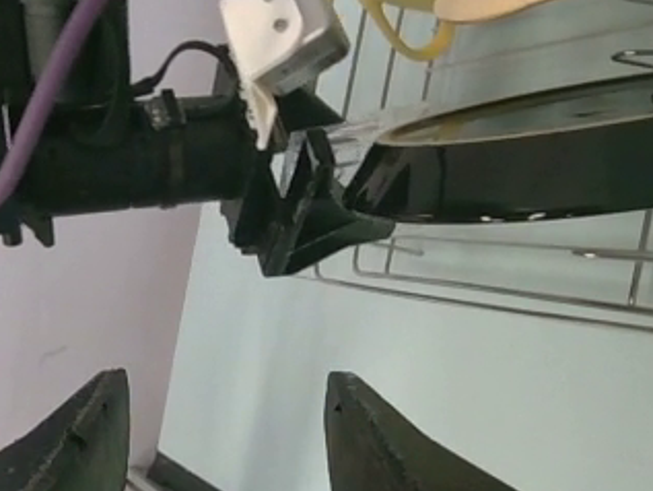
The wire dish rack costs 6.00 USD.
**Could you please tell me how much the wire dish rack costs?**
The wire dish rack costs 6.00 USD.

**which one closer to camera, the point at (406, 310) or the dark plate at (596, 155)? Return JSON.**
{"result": "dark plate at (596, 155)"}

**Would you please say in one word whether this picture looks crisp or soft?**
Soft

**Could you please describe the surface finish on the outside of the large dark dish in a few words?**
Glossy with bright reflections

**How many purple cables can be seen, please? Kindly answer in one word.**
One

